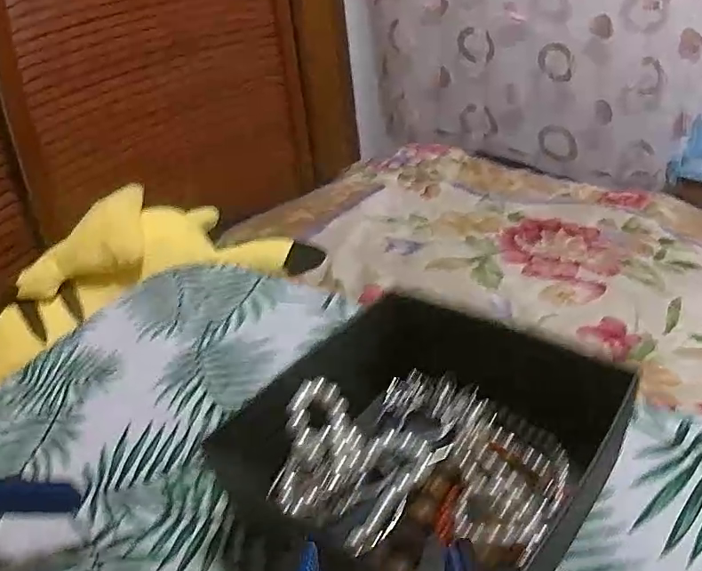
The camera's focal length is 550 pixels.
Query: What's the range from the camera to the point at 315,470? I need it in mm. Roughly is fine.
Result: 217 mm
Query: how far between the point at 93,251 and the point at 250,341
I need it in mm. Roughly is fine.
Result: 435 mm
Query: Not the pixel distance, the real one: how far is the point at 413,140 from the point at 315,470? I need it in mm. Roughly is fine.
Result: 2251 mm
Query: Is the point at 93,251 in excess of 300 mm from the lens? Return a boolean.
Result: True
